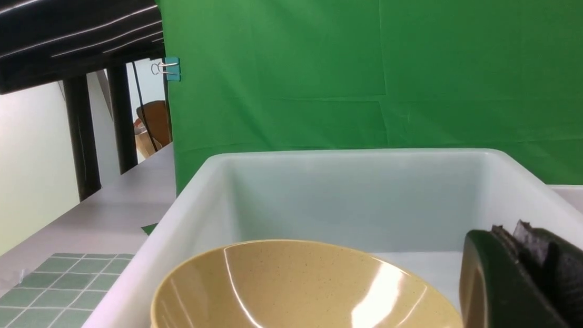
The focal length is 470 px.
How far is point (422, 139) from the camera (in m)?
0.687
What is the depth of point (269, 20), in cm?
65.5
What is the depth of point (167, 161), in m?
1.191
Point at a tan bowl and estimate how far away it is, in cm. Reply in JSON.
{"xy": [268, 284], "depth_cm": 42.7}
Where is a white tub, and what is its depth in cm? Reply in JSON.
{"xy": [394, 203], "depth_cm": 66.7}
